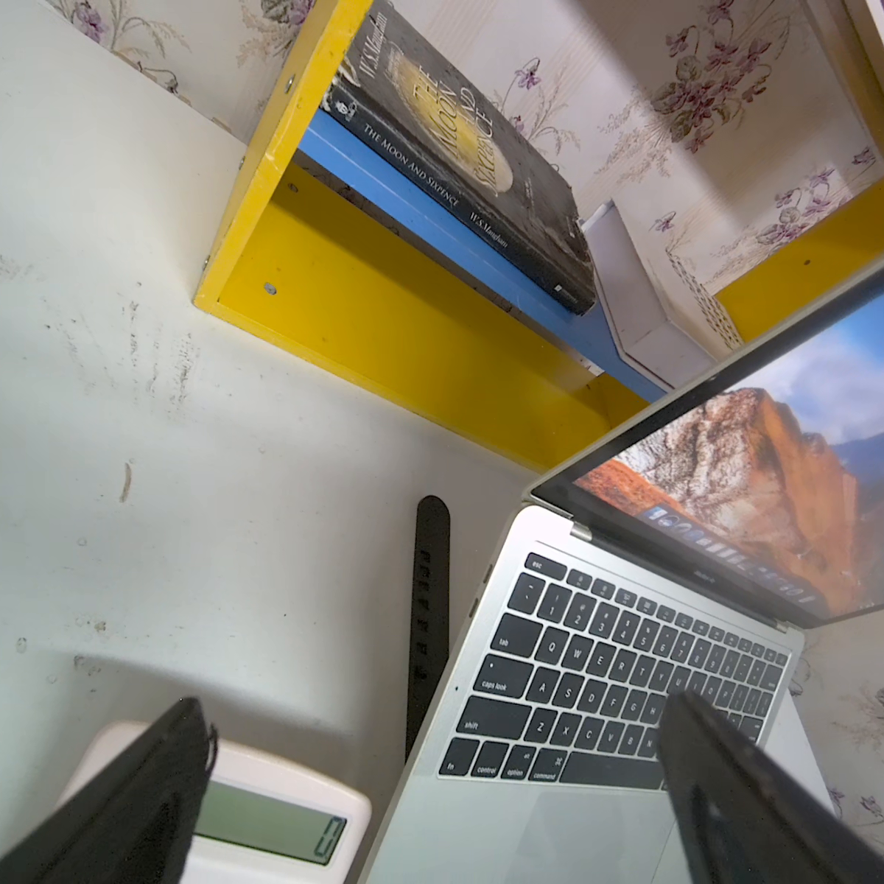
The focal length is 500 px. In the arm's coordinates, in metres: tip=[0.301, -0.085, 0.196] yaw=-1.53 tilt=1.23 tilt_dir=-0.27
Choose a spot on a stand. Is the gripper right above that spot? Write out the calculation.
Stand: pixel (430, 612)
Spot straight below the gripper: (151, 784)
Gap right in the image ≈ 0.142 m
Gap up in the image ≈ 0.096 m
Image right, in the arm's axes = (cos(yaw), sin(yaw)) = (cos(-1.53), sin(-1.53)) = (0.041, -0.999)
Image up, in the arm's axes = (-sin(yaw), cos(yaw)) = (0.999, 0.041)
Move = gap right × image right + gap up × image up = 0.142 × (0.041, -0.999) + 0.096 × (0.999, 0.041) = (0.102, -0.138) m
Goal = tip + move = (0.301, -0.085) + (0.102, -0.138) = (0.403, -0.223) m
Length of the move = √(0.102² + (-0.138)²) = 0.172 m
Lined up (within 0.02 m)? 0.172 ≥ 0.02, so no
